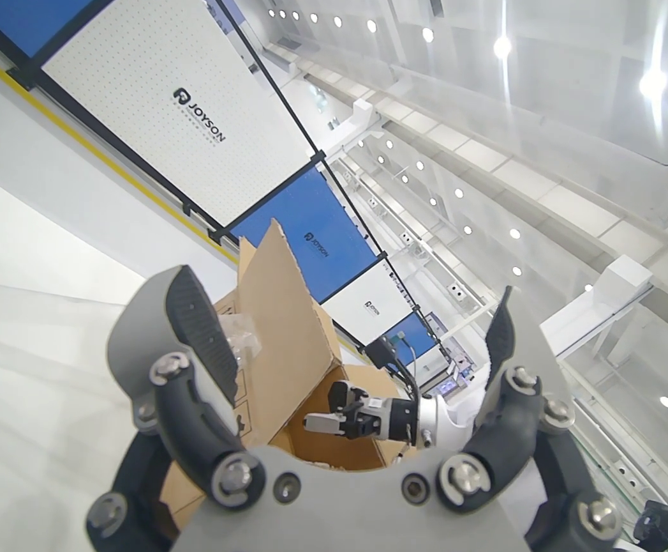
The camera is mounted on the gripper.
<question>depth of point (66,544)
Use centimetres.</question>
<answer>23.7</answer>
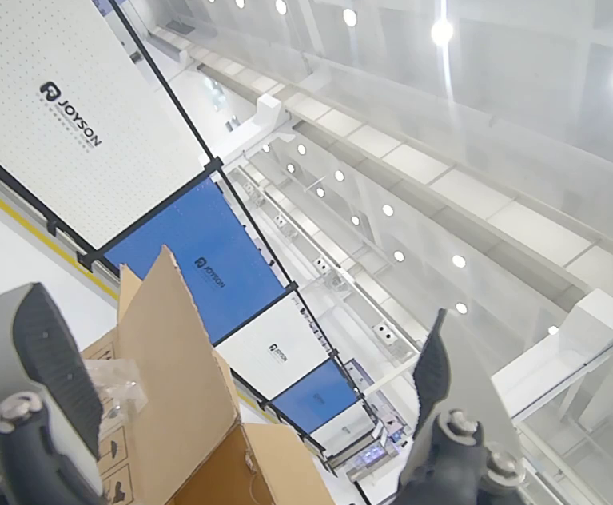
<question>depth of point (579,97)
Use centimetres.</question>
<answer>531.0</answer>
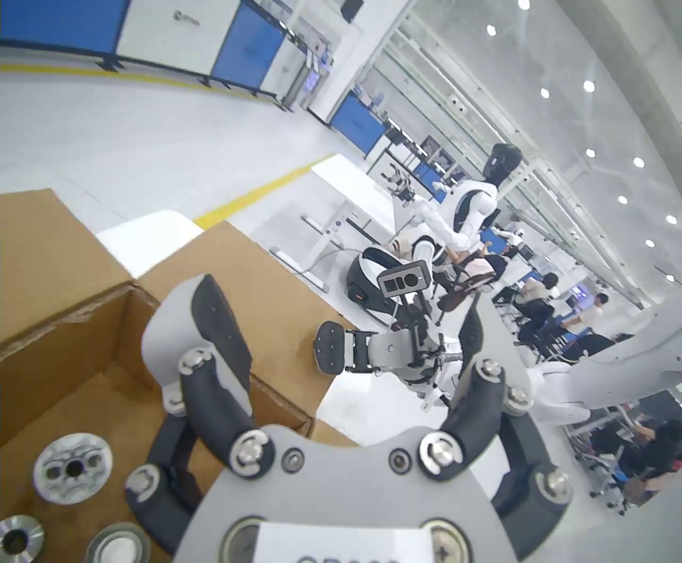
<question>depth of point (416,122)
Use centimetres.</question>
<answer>571.5</answer>
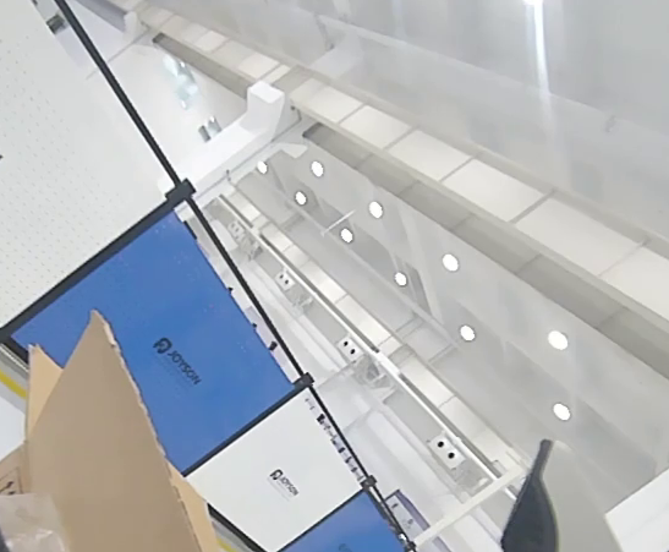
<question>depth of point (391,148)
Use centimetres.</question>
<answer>832.5</answer>
